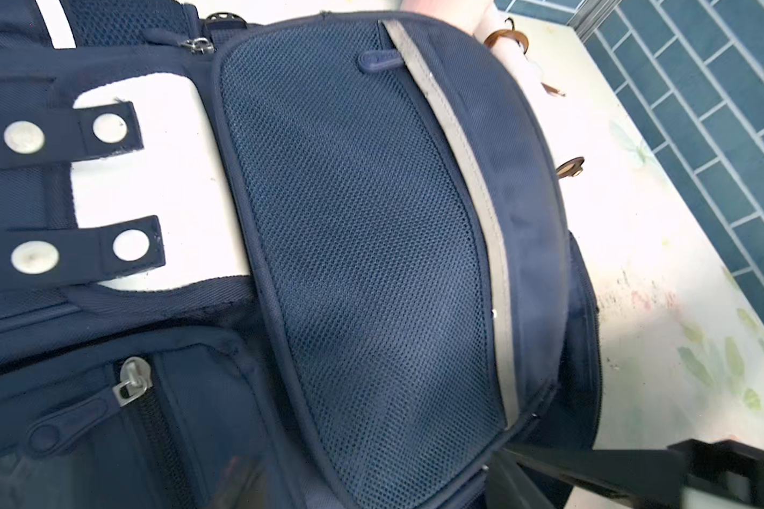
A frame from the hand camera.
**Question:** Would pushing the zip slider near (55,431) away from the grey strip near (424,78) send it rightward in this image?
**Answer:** No.

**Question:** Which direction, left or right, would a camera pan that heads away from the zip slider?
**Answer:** Right.

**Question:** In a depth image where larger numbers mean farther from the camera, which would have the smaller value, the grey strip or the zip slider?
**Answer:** The zip slider.

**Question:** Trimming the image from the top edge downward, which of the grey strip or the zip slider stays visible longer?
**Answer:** The zip slider.

